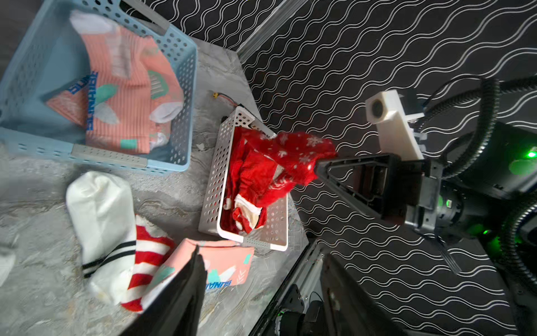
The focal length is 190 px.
**How far from the tips of my gripper is the red snowflake sock at column 293, row 157 in millimetres? Format: JSON**
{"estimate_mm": 156}

**Would you say the white basket at column 214, row 181 is less than 800 mm from the gripper's fingertips? Format: JSON**
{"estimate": true}

